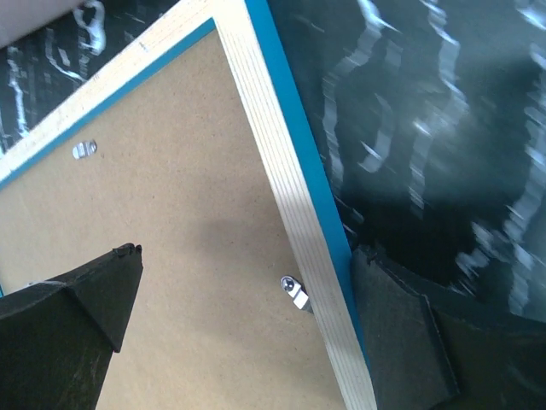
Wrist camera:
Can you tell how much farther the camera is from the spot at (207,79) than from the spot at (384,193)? 2.7 cm
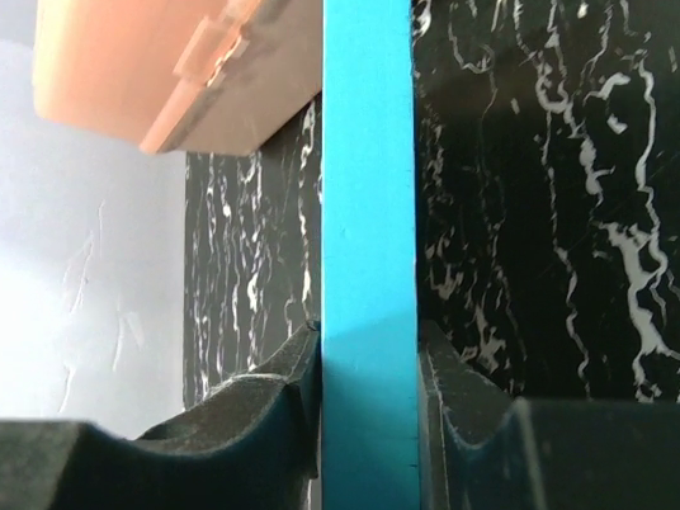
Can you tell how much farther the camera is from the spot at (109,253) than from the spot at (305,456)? 71.5 cm
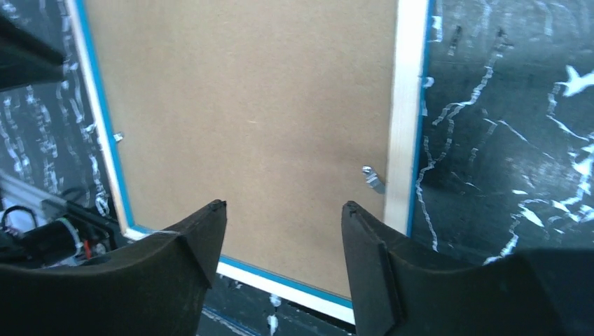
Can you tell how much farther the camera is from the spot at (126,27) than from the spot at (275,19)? 7.0 cm
